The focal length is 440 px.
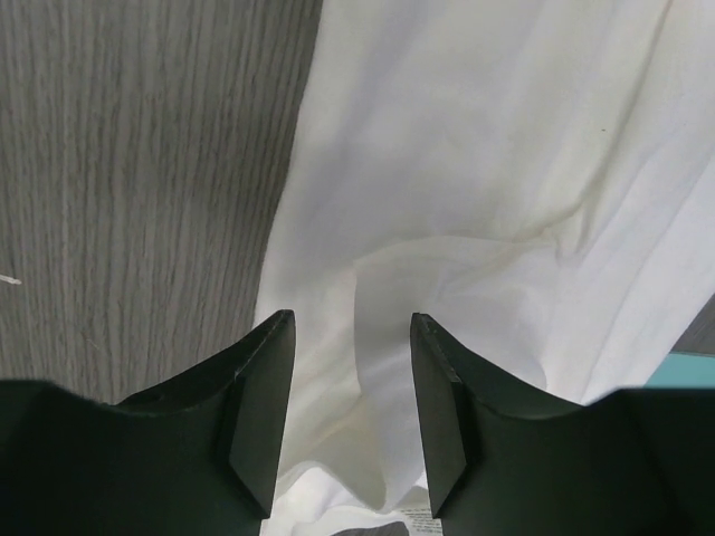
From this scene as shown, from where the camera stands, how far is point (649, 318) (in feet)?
0.696

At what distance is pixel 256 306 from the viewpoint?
6.98 inches

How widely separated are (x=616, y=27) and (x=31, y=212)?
0.199 m

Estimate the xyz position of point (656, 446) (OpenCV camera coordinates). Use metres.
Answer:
(0.022, 0.013, 0.032)

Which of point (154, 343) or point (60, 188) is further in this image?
point (154, 343)

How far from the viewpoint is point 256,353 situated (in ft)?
0.329

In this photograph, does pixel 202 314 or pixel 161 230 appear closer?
pixel 161 230

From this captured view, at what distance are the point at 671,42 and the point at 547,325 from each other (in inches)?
4.56

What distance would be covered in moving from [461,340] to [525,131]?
8.4 centimetres

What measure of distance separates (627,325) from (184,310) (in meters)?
0.204

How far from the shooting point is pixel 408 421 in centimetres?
17.4

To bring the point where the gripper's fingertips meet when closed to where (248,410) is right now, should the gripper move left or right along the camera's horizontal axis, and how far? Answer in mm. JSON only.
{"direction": "left", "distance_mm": 19}

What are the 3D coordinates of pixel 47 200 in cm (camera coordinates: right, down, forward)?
(-10.2, -2.2, 14.2)

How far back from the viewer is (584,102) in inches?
5.90

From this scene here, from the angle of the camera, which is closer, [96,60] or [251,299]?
[96,60]

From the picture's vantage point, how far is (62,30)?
0.118 m

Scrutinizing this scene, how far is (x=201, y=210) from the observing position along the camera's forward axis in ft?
0.503

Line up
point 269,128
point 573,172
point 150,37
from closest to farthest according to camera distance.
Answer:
point 150,37
point 269,128
point 573,172

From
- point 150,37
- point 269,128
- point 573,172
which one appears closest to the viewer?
point 150,37

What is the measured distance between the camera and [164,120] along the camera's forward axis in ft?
0.443

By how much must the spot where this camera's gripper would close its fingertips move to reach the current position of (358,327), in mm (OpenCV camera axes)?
(2, 5, 19)

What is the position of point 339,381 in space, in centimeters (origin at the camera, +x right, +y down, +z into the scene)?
(-0.9, 5.0, 19.2)

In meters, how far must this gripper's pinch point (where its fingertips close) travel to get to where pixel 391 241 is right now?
0.037

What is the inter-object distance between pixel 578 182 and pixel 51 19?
0.584ft

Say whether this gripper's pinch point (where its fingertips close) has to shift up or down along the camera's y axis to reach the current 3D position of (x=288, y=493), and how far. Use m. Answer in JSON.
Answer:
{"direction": "down", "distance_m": 0.101}

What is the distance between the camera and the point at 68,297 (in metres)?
0.163

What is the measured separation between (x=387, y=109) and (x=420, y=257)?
0.057 m
